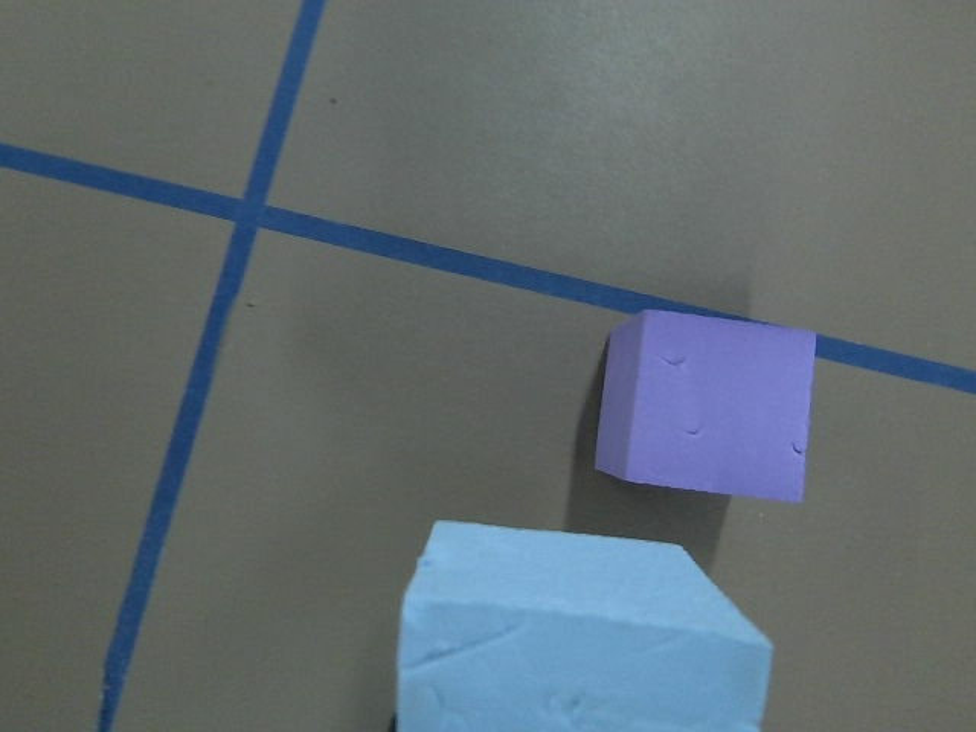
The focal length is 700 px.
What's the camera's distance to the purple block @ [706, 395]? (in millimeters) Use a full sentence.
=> Seen from the camera, the purple block @ [706, 395] lies at a depth of 235mm.
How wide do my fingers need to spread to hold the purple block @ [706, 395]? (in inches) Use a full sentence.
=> Measured across, the purple block @ [706, 395] comes to 2.8in.
